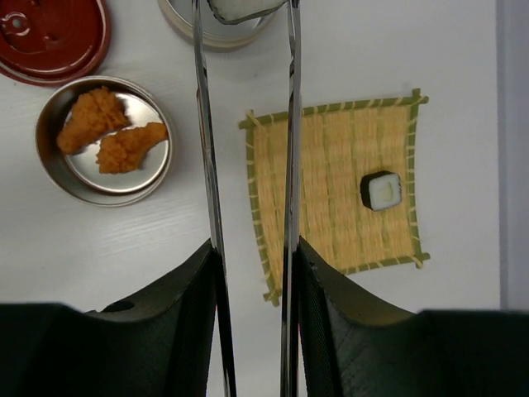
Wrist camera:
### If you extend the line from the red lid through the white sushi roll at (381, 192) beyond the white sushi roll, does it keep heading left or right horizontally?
Right.

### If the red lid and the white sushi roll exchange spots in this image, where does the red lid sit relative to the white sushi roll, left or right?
Right.

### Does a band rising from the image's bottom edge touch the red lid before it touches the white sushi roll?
No.

